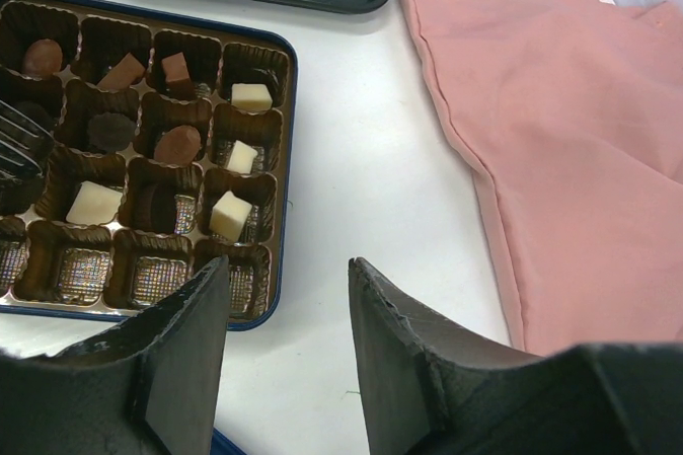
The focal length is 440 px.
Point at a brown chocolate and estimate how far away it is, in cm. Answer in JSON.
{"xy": [129, 70], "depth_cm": 28.3}
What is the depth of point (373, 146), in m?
0.336
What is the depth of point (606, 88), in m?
0.344
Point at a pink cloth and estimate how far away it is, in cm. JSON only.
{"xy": [577, 82], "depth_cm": 34.9}
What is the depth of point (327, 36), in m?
0.355
